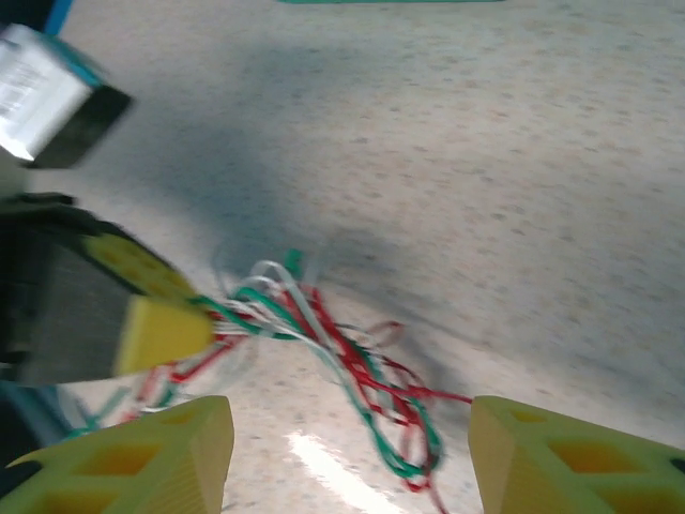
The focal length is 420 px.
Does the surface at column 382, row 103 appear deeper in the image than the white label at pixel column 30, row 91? yes
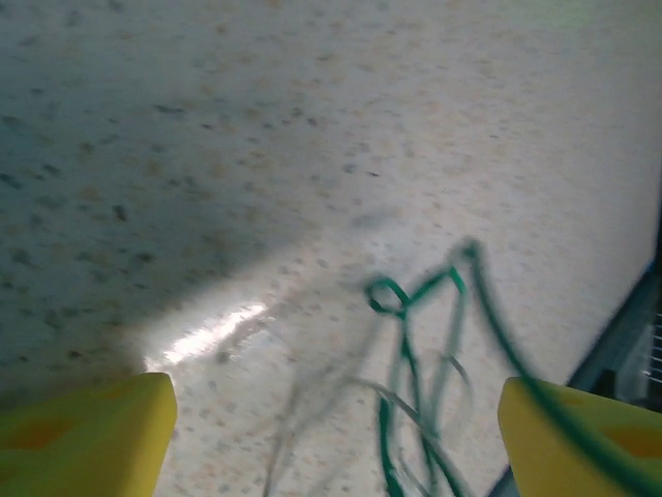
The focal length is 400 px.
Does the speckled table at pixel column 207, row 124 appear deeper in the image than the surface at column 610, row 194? no
